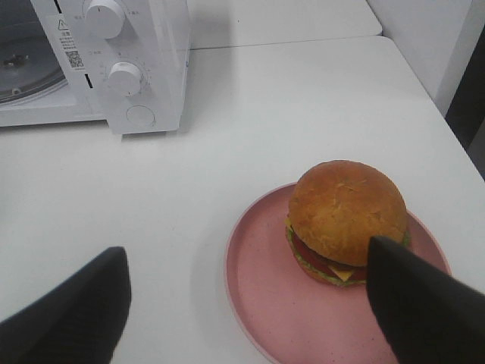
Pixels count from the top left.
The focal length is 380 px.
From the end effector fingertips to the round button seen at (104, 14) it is 363 millimeters.
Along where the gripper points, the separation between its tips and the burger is 185 millimeters.
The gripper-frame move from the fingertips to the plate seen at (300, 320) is 51 millimeters right, 172 millimeters down and 176 millimeters forward.
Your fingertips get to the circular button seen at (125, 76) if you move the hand 132 millimeters left, 21 millimeters up and 354 millimeters forward.
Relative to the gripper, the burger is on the right.
